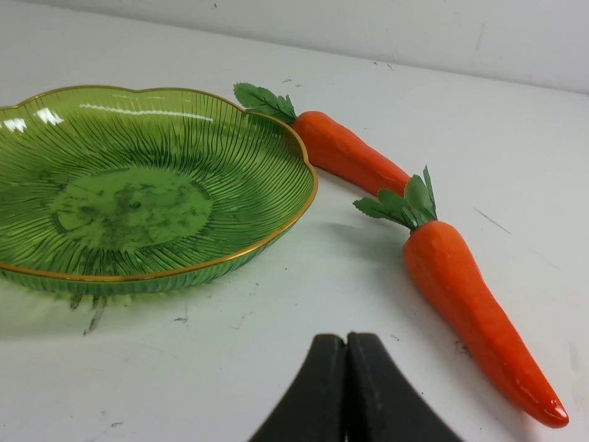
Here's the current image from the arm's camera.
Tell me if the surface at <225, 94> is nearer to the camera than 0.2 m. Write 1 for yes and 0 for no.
0
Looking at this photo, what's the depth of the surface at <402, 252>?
Roughly 391 mm.
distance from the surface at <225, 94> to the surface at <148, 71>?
Around 96 mm.
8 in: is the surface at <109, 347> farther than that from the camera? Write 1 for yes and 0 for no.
1
